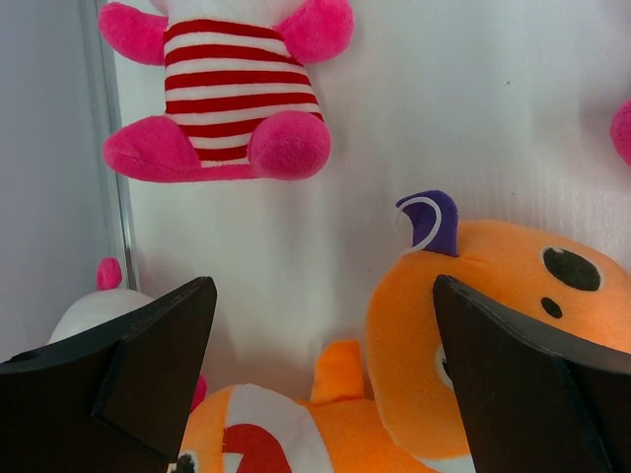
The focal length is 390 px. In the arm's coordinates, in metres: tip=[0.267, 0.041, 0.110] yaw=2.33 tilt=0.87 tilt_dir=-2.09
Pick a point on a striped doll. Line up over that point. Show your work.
Striped doll: pixel (242, 118)
Going straight down, the gripper lands at: (374, 261)
Offset right in the image ≈ -0.055 m
Offset up in the image ≈ 0.077 m
Image right, in the arm's axes = (cos(yaw), sin(yaw)) = (cos(2.33), sin(2.33)) = (-0.688, 0.725)
Image up, in the arm's axes = (-sin(yaw), cos(yaw)) = (-0.725, -0.688)
Move = offset right * image right + offset up * image up = -0.055 * (-0.688, 0.725) + 0.077 * (-0.725, -0.688) = (-0.018, -0.093) m
Target = tip + move = (0.267, 0.041) + (-0.018, -0.093) = (0.249, -0.052) m
Distance to move = sqrt((-0.018)^2 + (-0.093)^2) = 0.095 m
Lined up before moving (within 0.02 m)? 0.095 >= 0.02, so no
